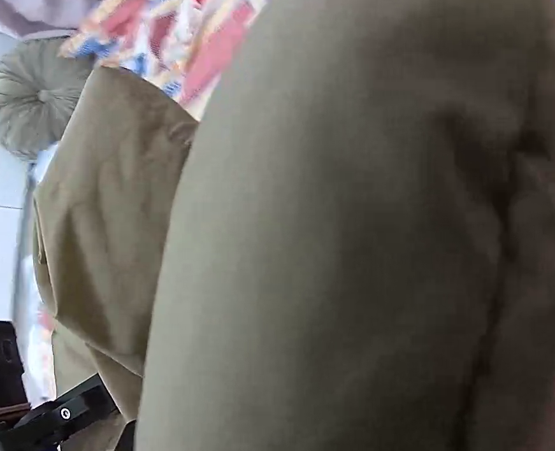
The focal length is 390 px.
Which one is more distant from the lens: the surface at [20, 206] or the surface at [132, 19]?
The surface at [20, 206]
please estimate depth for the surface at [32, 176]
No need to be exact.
Approximately 93 cm
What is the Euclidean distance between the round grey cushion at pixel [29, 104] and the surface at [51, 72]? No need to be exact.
Approximately 10 cm
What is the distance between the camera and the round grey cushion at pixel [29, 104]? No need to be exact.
Approximately 88 cm
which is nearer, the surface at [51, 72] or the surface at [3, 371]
The surface at [3, 371]
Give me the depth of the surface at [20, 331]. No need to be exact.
Approximately 85 cm
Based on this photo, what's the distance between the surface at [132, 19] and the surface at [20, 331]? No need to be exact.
Approximately 81 cm
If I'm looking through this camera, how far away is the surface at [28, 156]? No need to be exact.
Approximately 90 cm
